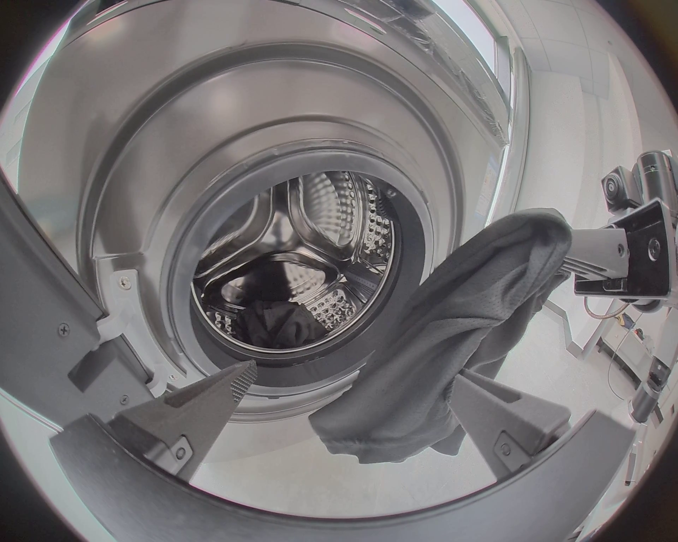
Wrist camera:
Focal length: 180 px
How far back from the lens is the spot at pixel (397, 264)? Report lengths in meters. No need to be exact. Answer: 0.30 m
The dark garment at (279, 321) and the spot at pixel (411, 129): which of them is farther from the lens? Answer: the dark garment at (279, 321)
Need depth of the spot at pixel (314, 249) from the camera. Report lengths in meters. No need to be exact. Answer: 0.50 m
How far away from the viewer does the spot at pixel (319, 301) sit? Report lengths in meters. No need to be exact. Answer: 0.57 m
